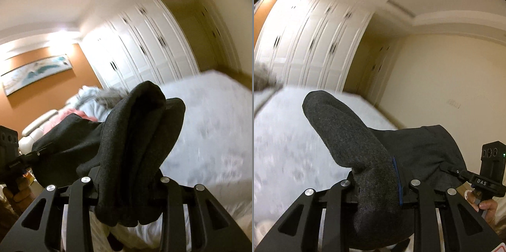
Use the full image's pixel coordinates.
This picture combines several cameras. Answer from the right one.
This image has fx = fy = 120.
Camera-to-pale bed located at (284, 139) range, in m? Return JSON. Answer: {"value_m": 0.47}
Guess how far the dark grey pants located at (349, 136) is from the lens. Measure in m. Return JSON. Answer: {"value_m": 0.09}
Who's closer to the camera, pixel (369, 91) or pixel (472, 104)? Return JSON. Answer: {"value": "pixel (472, 104)"}
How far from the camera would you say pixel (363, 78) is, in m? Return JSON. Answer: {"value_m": 4.29}
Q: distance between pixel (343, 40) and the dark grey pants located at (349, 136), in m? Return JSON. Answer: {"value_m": 2.49}
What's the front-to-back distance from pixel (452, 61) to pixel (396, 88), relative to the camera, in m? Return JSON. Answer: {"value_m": 1.25}
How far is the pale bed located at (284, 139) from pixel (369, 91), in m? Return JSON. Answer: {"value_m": 3.71}
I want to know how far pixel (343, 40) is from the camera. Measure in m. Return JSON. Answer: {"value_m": 1.80}
